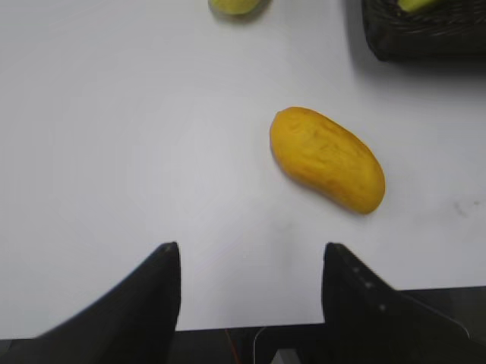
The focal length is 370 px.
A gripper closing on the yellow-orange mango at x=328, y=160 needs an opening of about 6.4 centimetres.
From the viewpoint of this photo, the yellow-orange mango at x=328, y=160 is 33.0 centimetres away.
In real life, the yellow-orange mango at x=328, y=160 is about 12.0 centimetres long.
